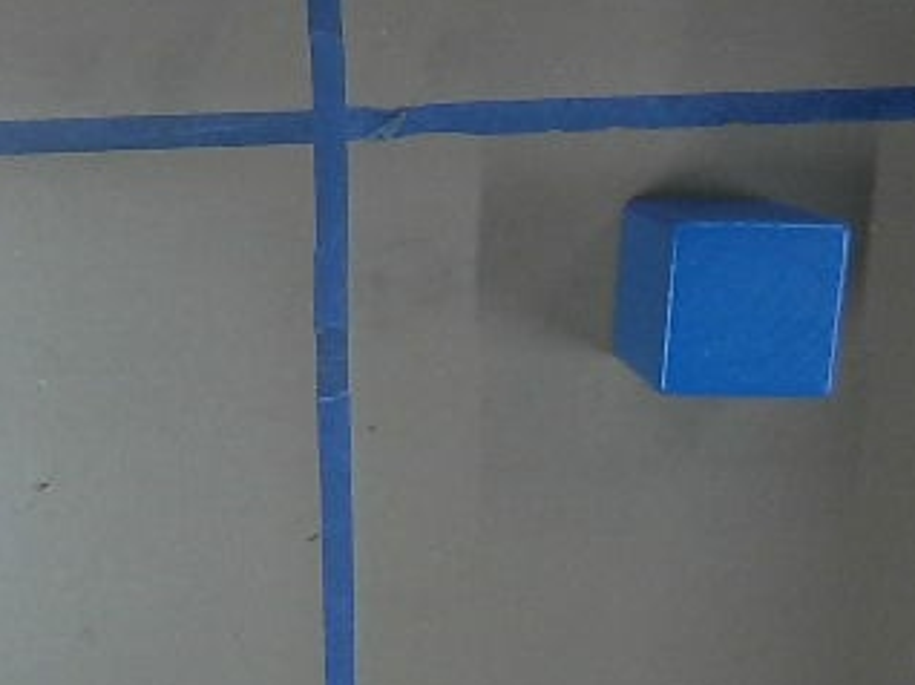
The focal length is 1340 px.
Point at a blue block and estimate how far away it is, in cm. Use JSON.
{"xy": [732, 280], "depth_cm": 36.3}
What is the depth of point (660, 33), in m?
0.396
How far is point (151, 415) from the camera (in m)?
0.420
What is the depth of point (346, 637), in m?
0.440
